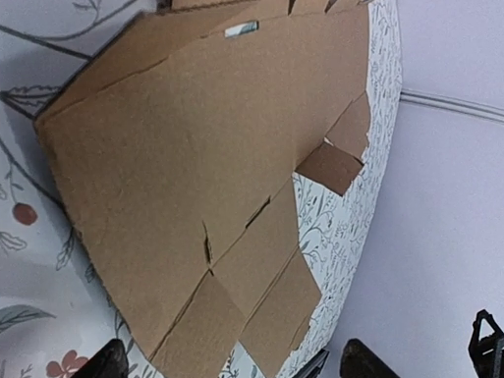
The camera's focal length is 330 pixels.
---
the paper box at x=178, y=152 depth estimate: 4.9 inches
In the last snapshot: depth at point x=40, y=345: 3.4 inches
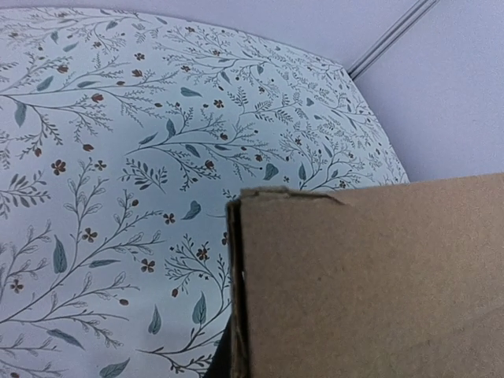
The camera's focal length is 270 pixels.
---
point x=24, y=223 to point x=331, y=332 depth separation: 5.4 inches
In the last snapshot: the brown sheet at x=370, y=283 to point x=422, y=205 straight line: 1.1 inches
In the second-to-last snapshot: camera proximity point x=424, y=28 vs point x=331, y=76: point x=331, y=76
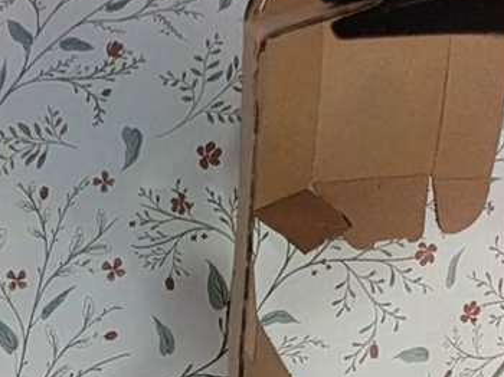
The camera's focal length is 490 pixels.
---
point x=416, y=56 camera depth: 11.4 inches
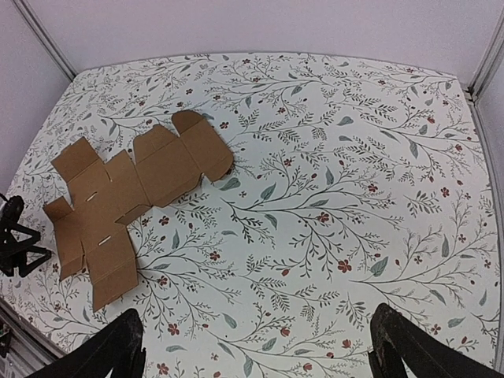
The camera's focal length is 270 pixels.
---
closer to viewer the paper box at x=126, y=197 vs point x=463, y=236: point x=463, y=236
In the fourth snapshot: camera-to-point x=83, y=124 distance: 22.6 inches
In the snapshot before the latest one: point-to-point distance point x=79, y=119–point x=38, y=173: 1.7 inches
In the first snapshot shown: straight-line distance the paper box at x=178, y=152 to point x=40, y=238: 2.4 inches
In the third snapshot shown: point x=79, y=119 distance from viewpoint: 11.6 inches
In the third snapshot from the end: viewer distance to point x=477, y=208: 2.4 inches
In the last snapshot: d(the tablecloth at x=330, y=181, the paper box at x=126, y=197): 13.6 inches
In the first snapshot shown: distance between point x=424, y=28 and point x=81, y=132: 29.2 inches
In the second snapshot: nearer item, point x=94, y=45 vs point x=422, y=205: point x=422, y=205
